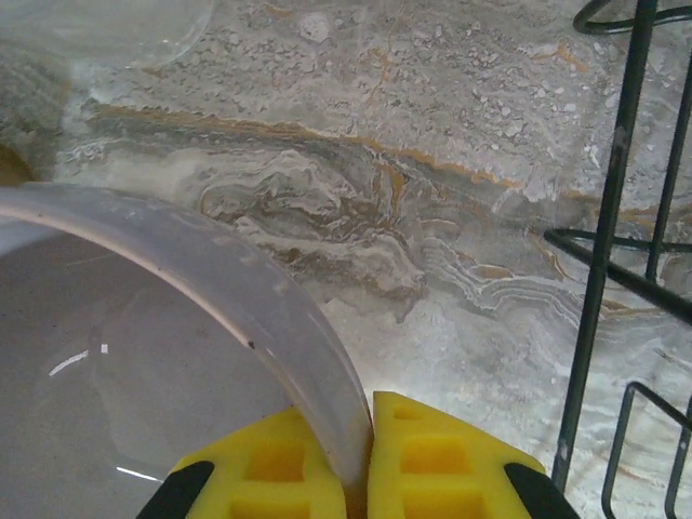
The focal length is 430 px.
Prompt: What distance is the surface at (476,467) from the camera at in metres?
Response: Around 0.061 m.

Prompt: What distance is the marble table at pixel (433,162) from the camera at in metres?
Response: Around 0.162 m.

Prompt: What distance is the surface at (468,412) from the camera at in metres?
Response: Around 0.185 m.

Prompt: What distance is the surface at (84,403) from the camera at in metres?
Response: Around 0.117 m.

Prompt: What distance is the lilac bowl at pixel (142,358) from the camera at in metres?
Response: Around 0.116 m.

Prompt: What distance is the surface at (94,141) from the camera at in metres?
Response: Around 0.158 m.

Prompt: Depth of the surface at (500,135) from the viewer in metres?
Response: Around 0.161 m.

